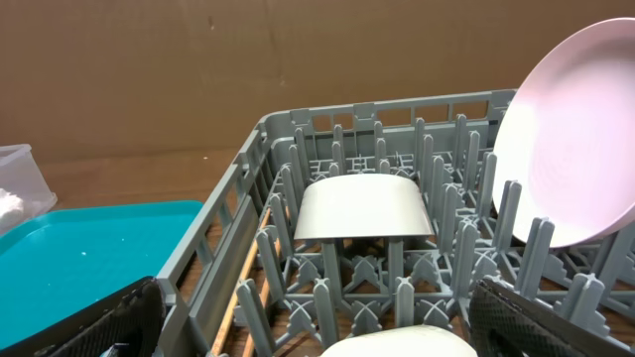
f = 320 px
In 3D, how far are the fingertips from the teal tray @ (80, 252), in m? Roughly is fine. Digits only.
0.45
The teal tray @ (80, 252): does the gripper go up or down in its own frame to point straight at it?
down
